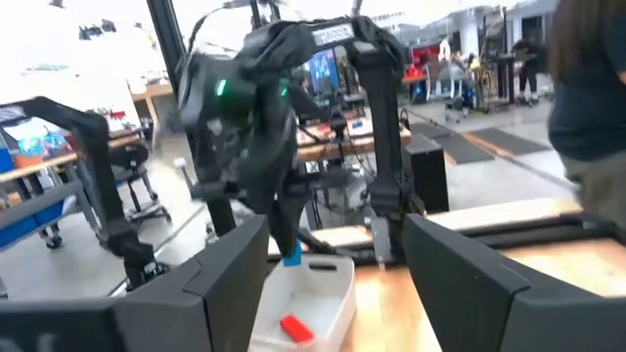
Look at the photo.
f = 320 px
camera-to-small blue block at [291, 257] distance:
43 cm
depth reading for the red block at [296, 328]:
49 cm
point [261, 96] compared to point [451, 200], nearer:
Point [261, 96]
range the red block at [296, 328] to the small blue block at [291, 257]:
14 cm
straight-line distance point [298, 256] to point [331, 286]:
15 cm
